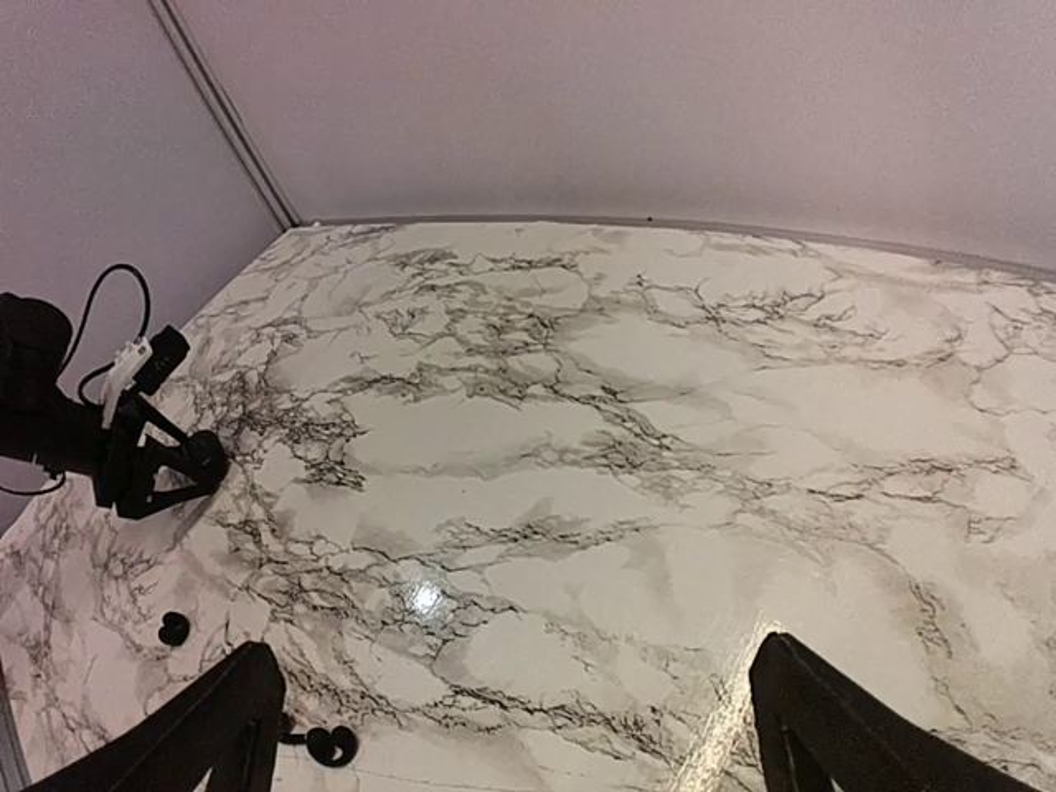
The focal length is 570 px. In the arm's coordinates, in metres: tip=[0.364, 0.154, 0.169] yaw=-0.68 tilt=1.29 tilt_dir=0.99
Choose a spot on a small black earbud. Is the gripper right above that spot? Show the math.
Small black earbud: at (174, 631)
Going straight down, the gripper lands at: (640, 779)
Gap right in the image ≈ -0.309 m
Gap up in the image ≈ 0.093 m
Image right, in the arm's axes = (cos(yaw), sin(yaw)) = (cos(-0.68), sin(-0.68)) = (0.778, -0.629)
Image up, in the arm's axes = (-sin(yaw), cos(yaw)) = (0.629, 0.778)
Move = gap right × image right + gap up × image up = -0.309 × (0.778, -0.629) + 0.093 × (0.629, 0.778) = (-0.182, 0.267) m
Target = tip + move = (0.364, 0.154) + (-0.182, 0.267) = (0.182, 0.421) m
Length of the move = √((-0.182)² + 0.267²) = 0.323 m
Lined up (within 0.02 m)? 0.323 ≥ 0.02, so no
